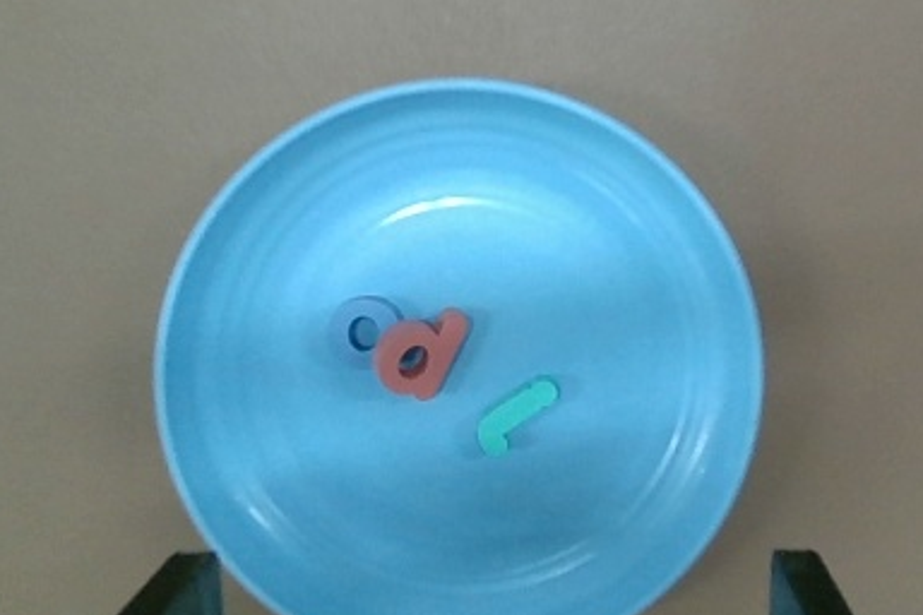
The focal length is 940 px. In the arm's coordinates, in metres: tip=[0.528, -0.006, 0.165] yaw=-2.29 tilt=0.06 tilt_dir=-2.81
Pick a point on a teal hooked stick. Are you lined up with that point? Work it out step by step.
Teal hooked stick: at (542, 390)
Going straight down, the gripper lands at: (505, 343)
Gap right in the picture: about 0.012 m
Gap up in the picture: about -0.016 m
Picture right, in the arm's axes = (cos(yaw), sin(yaw)) = (cos(-2.29), sin(-2.29)) = (-0.659, -0.752)
Picture up, in the arm's axes = (-sin(yaw), cos(yaw)) = (0.752, -0.659)
Move = gap right * picture right + gap up * picture up = 0.012 * (-0.659, -0.752) + (-0.016) * (0.752, -0.659) = (-0.020, 0.002) m
New position = tip + move = (0.528, -0.006) + (-0.020, 0.002) = (0.508, -0.004) m
Length of the move = sqrt((-0.020)^2 + 0.002^2) = 0.02010 m
Lined up (within 0.02 m)? 0.02010 >= 0.02, so no
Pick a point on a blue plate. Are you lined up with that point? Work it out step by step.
Blue plate: at (498, 202)
Going straight down, the gripper lands at: (505, 343)
Gap right in the picture: about -0.002 m
Gap up in the picture: about 0.049 m
Picture right, in the arm's axes = (cos(yaw), sin(yaw)) = (cos(-2.29), sin(-2.29)) = (-0.659, -0.752)
Picture up, in the arm's axes = (-sin(yaw), cos(yaw)) = (0.752, -0.659)
Move = gap right * picture right + gap up * picture up = -0.002 * (-0.659, -0.752) + 0.049 * (0.752, -0.659) = (0.038, -0.031) m
New position = tip + move = (0.528, -0.006) + (0.038, -0.031) = (0.566, -0.037) m
Length of the move = sqrt(0.038^2 + (-0.031)^2) = 0.049 m
Lined up (within 0.02 m)? 0.049 >= 0.02, so no
